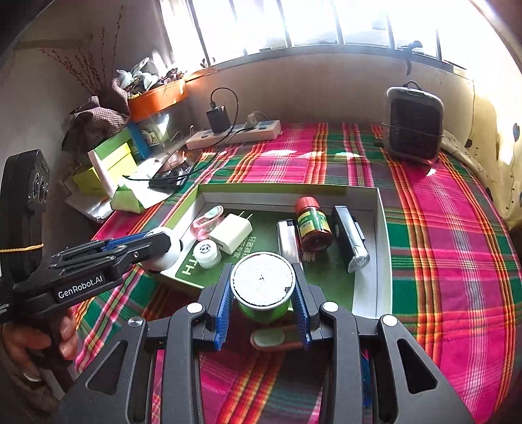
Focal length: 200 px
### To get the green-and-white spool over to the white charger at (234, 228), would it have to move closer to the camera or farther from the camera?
farther

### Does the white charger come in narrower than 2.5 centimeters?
no

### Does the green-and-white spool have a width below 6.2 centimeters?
yes

